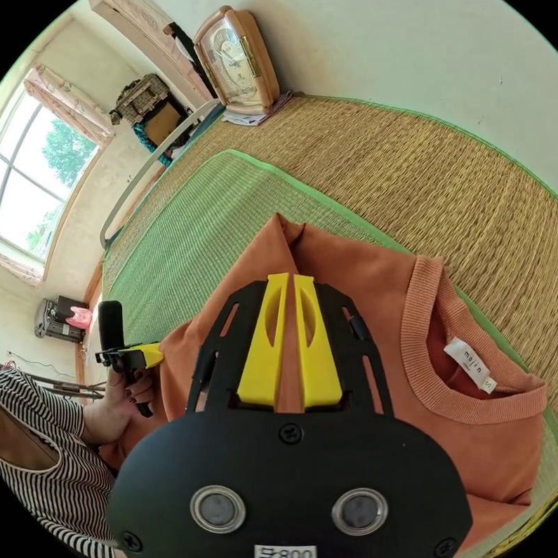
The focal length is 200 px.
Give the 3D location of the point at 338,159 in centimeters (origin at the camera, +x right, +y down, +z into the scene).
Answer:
(9.8, -20.3, 29.0)

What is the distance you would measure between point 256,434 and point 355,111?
1.657ft

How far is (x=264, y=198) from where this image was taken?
335mm

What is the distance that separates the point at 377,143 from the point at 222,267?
13.49 inches

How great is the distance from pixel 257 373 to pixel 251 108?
71.4 centimetres

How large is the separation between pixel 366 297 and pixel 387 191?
156 mm

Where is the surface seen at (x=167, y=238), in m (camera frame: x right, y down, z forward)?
(-0.303, -0.108, 0.483)

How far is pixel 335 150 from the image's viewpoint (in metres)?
0.302

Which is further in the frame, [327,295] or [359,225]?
[359,225]

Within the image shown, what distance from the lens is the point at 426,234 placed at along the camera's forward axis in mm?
193

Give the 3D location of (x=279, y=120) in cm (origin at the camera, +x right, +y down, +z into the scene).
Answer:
(-0.5, -42.5, 43.1)

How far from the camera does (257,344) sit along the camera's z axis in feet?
0.251

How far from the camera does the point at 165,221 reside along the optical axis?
52.7 cm

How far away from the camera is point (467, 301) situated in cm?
14.1

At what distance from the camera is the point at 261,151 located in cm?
40.8

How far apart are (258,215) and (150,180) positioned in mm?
3051

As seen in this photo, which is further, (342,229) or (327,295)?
(342,229)

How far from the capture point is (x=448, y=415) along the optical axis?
0.117 metres

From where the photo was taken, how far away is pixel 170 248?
0.459 m

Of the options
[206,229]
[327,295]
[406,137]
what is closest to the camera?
[327,295]

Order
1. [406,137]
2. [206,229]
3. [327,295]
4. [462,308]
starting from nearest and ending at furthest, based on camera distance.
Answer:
[327,295] < [462,308] < [406,137] < [206,229]

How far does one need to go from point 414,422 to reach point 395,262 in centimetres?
16.5
